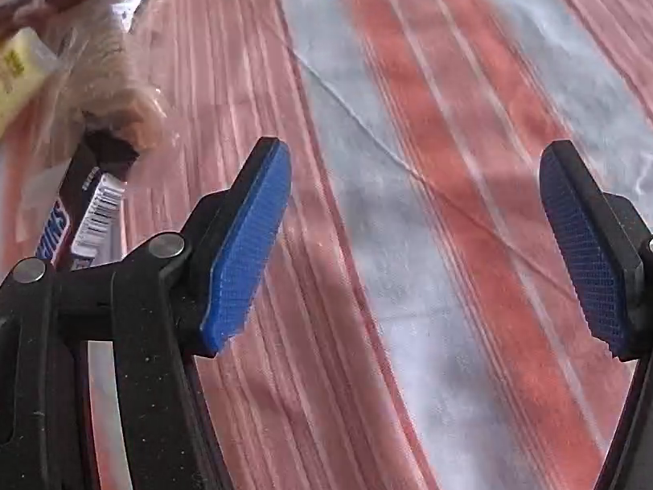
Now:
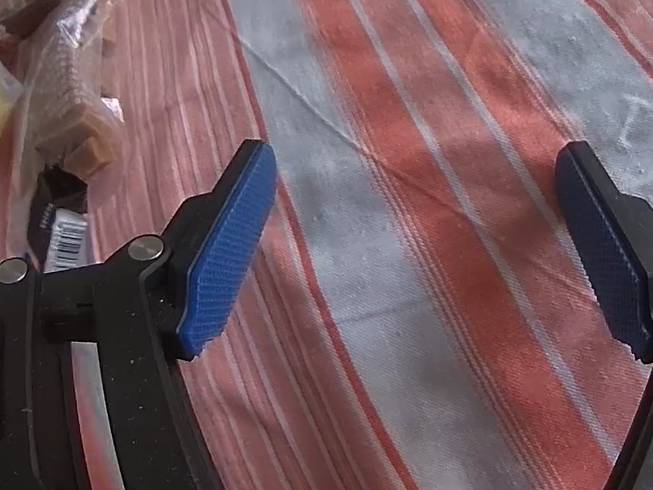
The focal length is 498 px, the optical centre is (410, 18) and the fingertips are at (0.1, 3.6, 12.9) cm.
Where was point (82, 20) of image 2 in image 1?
[134, 8]
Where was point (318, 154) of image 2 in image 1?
[368, 170]
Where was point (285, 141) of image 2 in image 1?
[337, 156]
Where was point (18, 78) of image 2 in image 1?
[53, 50]
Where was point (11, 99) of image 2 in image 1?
[45, 69]
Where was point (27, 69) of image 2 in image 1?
[66, 43]
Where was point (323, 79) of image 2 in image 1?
[378, 104]
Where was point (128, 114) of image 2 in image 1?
[172, 106]
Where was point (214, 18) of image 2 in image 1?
[270, 31]
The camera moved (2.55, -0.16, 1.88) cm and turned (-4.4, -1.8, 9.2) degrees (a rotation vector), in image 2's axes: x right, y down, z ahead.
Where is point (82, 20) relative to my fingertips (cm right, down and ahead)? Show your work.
Match in image 1: (134, 8)
Lens distortion: too large to triangulate
Estimated depth ~ 17.9 cm
Right of the camera ~ -14.0 cm
Down from the camera ~ 0.1 cm
Offset = (right, down, depth) - fingertips = (-14.0, 0.1, 17.9) - (0.1, 3.6, 12.9) = (-14.1, -3.5, 5.0) cm
Between the fingers? no
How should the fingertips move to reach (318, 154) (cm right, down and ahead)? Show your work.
Match in image 1: (368, 170)
Lens distortion: small
Without the rotation = (368, 170) rotated by (4.4, 1.8, -9.2) degrees = (406, 132)
Disparity in x = 406 - 318 = 88 px
Pixels from centre = 406 - 410 = -4 px
Depth = (focal length * move right - pixels from centre * move ahead) / disparity = (498 * 2.55 - (-4) * 1.88) / 88 = (1269.9 - (-7.52)) / 88 = 1277.42 / 88 = 14.5 cm
Right of the camera ~ -2.8 cm
Down from the camera ~ 4.1 cm
Offset = (right, down, depth) - fingertips = (-2.8, 4.1, 14.5) - (0.1, 3.6, 12.9) = (-2.9, 0.5, 1.6) cm
Between the fingers? maybe
